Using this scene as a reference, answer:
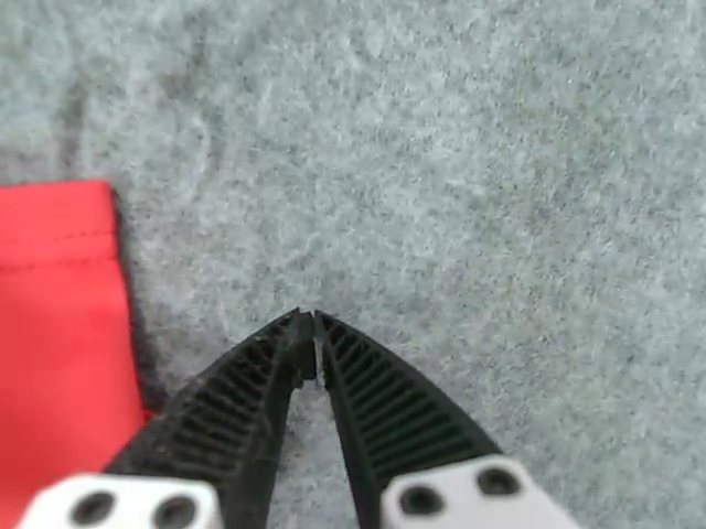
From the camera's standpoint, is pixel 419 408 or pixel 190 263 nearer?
pixel 419 408

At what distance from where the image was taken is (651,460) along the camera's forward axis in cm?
17.0

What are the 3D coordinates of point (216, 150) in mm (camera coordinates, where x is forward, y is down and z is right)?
(119, -26, -31)

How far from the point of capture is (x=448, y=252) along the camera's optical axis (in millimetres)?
139

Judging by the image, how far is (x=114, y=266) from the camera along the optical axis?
11.4 cm

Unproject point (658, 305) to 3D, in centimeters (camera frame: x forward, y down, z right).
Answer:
(16.2, 1.5, 10.0)

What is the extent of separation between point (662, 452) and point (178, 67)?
0.191m

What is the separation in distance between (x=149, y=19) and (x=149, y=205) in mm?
42

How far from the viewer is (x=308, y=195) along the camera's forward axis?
0.416ft

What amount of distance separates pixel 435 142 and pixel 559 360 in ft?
0.255

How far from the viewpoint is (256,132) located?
0.399ft

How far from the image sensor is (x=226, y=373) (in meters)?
0.104

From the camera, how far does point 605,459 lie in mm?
164

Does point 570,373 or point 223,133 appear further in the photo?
point 570,373

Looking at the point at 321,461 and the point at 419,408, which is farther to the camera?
the point at 321,461

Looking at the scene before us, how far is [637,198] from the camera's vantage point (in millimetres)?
154

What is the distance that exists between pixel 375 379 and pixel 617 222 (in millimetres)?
98
